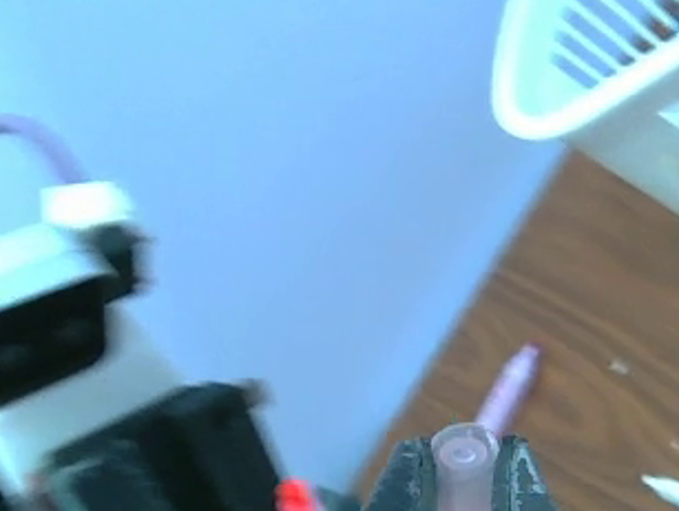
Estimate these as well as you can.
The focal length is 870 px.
- Note to self: check how much farther pixel (666, 425) is from the camera than pixel (51, 487). Round it. Reply in plain English.
- 0.25 m, approximately.
- What's the camera depth reading for pixel (657, 251)? Round it. Reply in plain English.
- The depth is 0.59 m.
- Tell me how far into the scene pixel (195, 237) sits, measured from the camera. Round it. Reply in plain English.
- It's about 0.73 m away.
- Using depth, how far is pixel (657, 251) from pixel (51, 487)? Round it. Reply in plain English.
- Roughly 0.46 m in a straight line.
- Is pixel (638, 118) nearer the camera than pixel (220, 279), or is it the reverse? Reply in plain English.
- Closer: pixel (638, 118)
